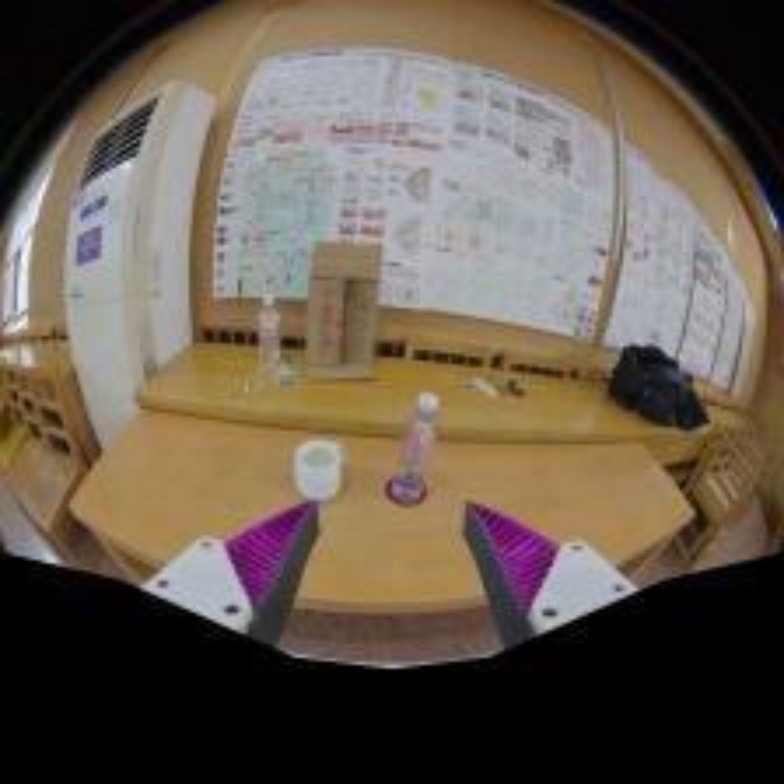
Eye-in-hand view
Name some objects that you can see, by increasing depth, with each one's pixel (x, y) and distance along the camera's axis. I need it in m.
1. clear plastic bottle: [425, 418], 0.505 m
2. white mug: [316, 463], 0.599 m
3. cardboard box: [344, 278], 0.875 m
4. clear plastic bottle: [267, 316], 0.882 m
5. large paper poster: [484, 194], 0.924 m
6. wooden chair: [418, 348], 1.189 m
7. wooden chair: [516, 362], 1.250 m
8. wooden chair: [603, 372], 1.306 m

